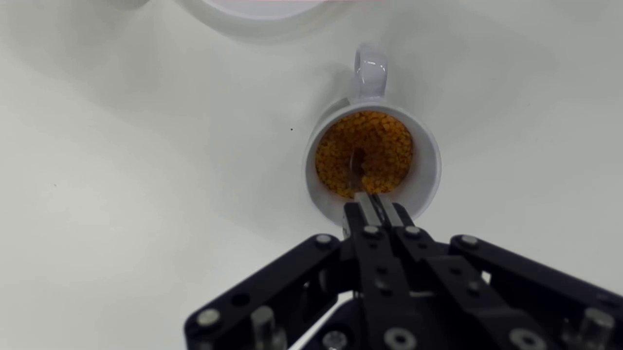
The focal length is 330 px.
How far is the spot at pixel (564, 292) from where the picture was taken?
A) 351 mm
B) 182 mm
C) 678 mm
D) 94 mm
D) 94 mm
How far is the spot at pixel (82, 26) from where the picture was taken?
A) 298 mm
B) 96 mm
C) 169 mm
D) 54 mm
A) 298 mm
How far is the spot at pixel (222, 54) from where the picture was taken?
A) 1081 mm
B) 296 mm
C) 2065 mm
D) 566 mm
B) 296 mm
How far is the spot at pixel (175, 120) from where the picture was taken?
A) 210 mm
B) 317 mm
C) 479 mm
B) 317 mm
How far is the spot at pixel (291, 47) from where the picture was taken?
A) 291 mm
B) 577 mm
A) 291 mm
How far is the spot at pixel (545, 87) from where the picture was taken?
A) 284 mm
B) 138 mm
A) 284 mm
